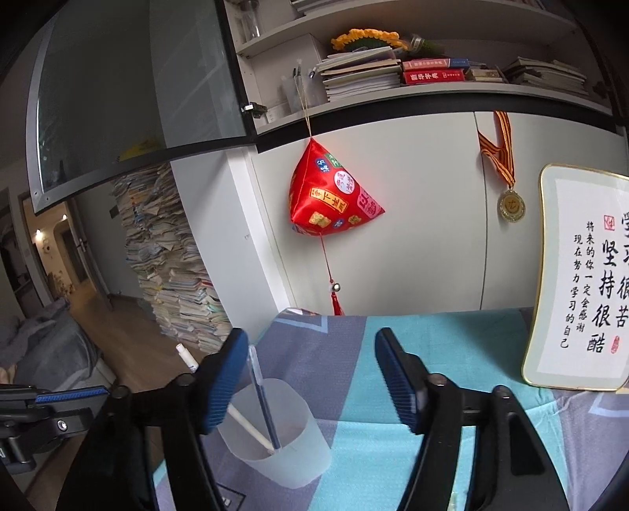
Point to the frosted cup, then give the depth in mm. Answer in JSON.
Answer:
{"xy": [298, 461], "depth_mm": 137}

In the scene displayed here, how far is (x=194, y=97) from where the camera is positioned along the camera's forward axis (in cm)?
38.0

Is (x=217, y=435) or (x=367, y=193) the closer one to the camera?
(x=217, y=435)

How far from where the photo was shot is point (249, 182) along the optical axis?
0.575 metres

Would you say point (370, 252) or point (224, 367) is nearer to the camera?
point (224, 367)

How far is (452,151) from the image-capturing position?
0.380 metres

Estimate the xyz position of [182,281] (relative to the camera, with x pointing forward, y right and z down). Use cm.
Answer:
(99.8, -60.0, 5.7)

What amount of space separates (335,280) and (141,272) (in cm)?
120.9

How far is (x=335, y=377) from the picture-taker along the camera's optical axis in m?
0.285

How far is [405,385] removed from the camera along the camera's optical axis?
73mm

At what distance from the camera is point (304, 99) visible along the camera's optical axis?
0.460 metres

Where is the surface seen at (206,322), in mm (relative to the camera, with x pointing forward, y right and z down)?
(1064, -509, 260)

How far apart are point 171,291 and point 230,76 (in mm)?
1039

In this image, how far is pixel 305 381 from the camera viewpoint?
288mm

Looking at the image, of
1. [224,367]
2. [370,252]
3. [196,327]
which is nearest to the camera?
[224,367]

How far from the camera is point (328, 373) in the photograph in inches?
11.56

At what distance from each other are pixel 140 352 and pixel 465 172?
6.357ft

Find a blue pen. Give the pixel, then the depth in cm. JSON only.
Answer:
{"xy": [264, 405], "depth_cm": 17.6}

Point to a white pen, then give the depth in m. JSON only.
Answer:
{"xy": [251, 430], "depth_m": 0.161}

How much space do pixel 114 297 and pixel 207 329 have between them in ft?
8.775
